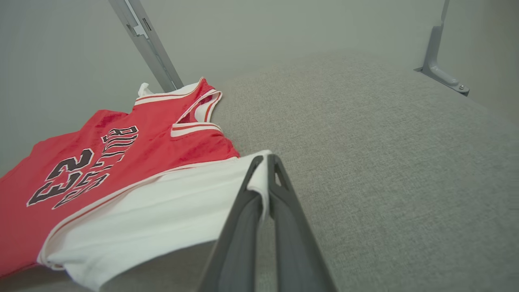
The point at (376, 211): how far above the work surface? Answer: 0.0 inches
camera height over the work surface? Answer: 6.3 inches
